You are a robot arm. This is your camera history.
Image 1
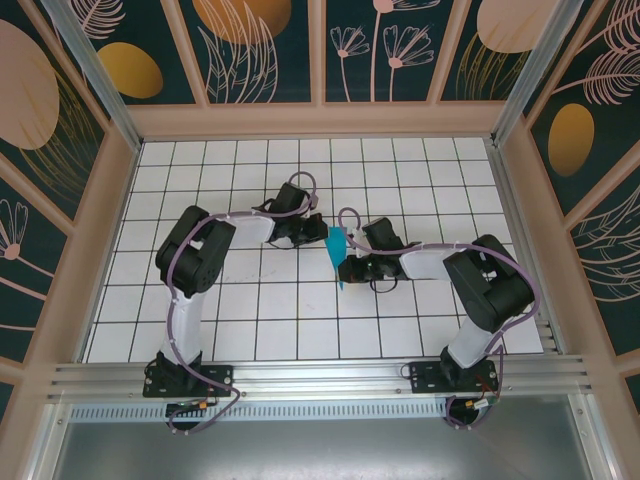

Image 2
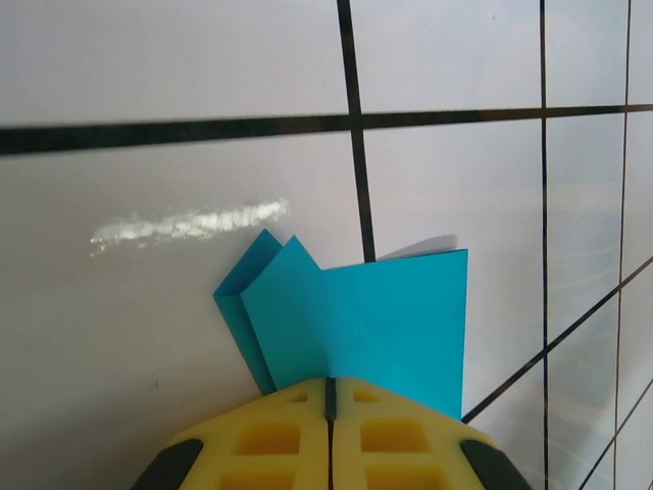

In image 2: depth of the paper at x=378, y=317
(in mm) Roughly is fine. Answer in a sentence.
The camera sees the paper at x=378, y=317 at a depth of 103 mm.

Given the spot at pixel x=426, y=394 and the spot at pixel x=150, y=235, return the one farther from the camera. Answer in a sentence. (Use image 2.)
Of the spot at pixel x=426, y=394 and the spot at pixel x=150, y=235, the one farther from the camera is the spot at pixel x=426, y=394.

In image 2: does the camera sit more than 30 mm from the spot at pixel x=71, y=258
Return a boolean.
true

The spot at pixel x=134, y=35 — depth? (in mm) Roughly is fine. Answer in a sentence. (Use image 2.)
The picture puts the spot at pixel x=134, y=35 at a depth of 63 mm.

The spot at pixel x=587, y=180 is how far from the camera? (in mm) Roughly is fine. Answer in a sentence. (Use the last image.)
The spot at pixel x=587, y=180 appears at a camera distance of 188 mm.

